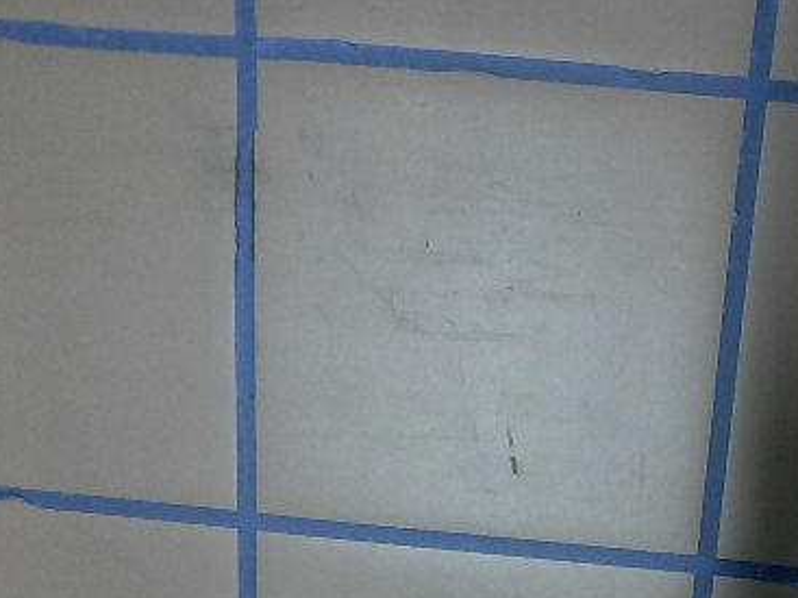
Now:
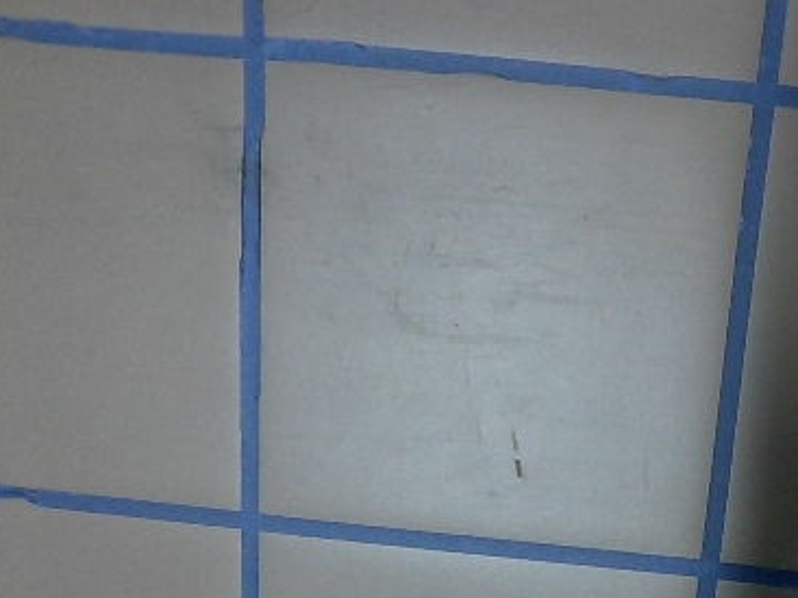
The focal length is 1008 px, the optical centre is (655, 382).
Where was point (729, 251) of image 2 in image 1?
[723, 246]
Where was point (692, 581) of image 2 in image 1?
[688, 577]
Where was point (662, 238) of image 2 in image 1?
[655, 234]
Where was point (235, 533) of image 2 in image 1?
[233, 533]
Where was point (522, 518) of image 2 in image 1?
[519, 515]
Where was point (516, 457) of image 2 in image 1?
[512, 454]
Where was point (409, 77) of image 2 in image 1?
[402, 75]
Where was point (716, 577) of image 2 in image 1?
[712, 573]
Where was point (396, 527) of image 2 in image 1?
[393, 525]
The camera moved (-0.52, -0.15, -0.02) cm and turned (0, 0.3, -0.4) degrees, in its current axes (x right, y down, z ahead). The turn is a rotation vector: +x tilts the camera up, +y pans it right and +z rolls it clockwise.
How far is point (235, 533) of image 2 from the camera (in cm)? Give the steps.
Match in image 1: (233, 533)
Lens distortion: small
Without the rotation = (233, 533) rotated by (0, -0.3, 0.4) degrees = (226, 530)
Disparity in x = 226 - 235 = -9 px, too small to triangulate
Depth ≈ 52.3 cm
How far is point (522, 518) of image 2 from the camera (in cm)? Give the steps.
Match in image 1: (519, 515)
Lens distortion: small
Without the rotation = (519, 515) rotated by (0, -0.3, 0.4) degrees = (513, 514)
Disparity in x = 513 - 522 = -9 px, too small to triangulate
Depth ≈ 51.5 cm
